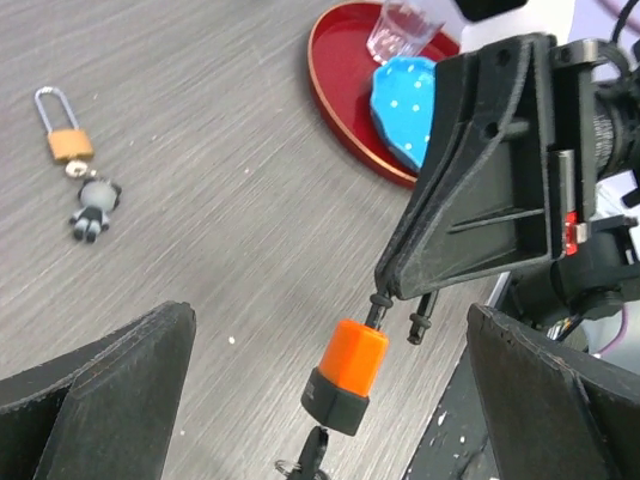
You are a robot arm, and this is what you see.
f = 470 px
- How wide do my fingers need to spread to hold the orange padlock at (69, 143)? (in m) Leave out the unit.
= 0.027
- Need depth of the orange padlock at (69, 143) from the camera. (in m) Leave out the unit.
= 0.392
